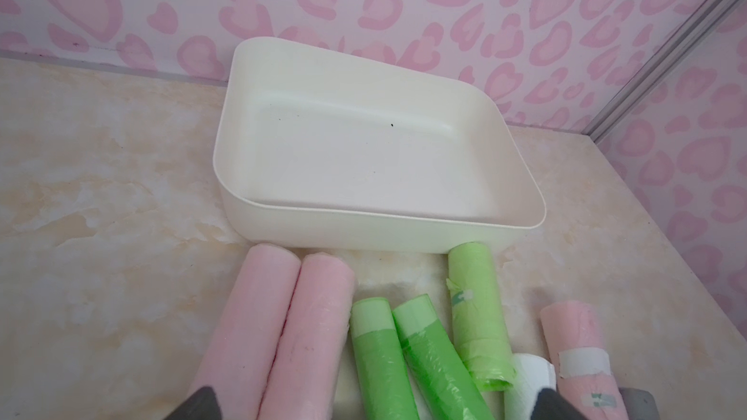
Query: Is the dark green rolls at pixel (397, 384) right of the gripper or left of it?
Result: right
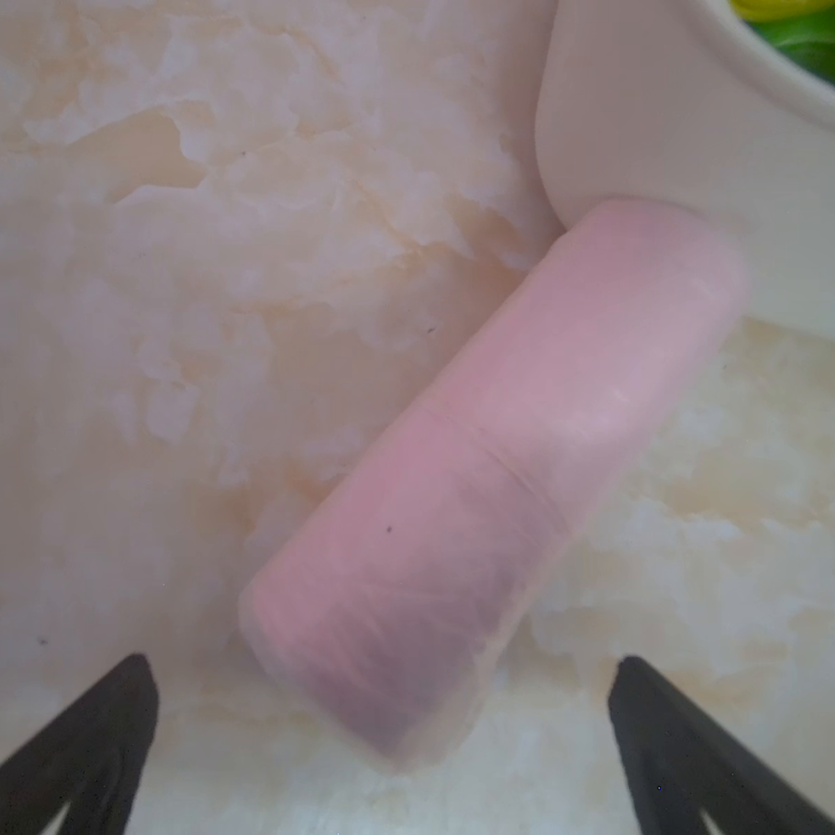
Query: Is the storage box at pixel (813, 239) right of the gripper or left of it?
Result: right
